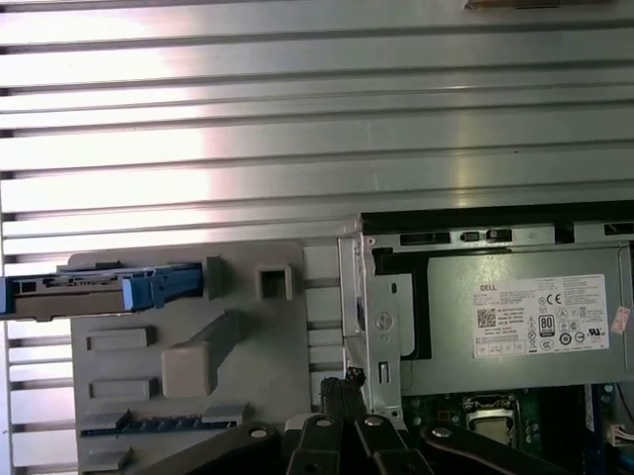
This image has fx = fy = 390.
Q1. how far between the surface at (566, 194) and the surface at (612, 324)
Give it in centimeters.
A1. Approximately 20.2 cm

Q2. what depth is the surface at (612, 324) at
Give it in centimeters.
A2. Approximately 21.8 cm

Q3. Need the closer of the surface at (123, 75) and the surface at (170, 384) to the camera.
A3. The surface at (170, 384)

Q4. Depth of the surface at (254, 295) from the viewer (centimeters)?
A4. Approximately 36.5 cm

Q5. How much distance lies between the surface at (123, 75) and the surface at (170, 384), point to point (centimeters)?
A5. Approximately 30.0 cm

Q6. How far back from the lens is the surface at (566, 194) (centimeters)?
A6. Approximately 38.0 cm

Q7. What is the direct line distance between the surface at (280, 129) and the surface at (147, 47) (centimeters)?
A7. Approximately 15.0 cm

